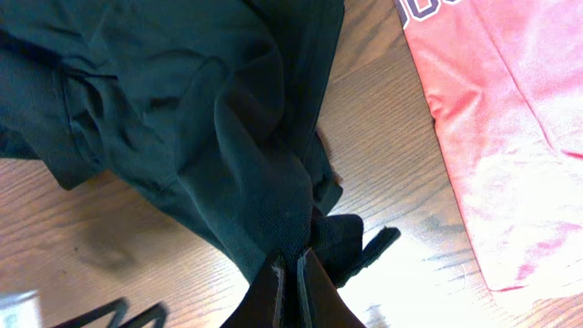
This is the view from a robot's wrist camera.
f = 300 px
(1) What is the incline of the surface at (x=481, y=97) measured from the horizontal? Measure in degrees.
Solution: 2°
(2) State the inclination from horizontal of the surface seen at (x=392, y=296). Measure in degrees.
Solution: 0°
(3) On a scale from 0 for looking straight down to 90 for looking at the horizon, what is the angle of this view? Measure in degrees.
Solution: 10°
